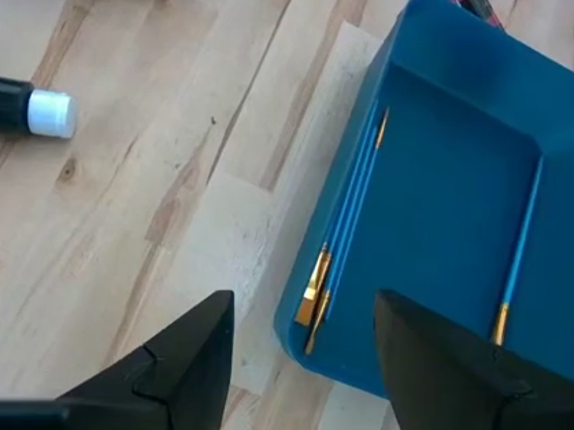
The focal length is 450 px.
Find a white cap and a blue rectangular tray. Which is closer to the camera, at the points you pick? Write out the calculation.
White cap: pixel (51, 106), depth ≈ 25.8 cm
Blue rectangular tray: pixel (496, 112), depth ≈ 36.1 cm
Comparison: 25.8 < 36.1
Closer: white cap
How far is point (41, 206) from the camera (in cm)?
27.6
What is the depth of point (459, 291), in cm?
33.3
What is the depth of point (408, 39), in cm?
32.4
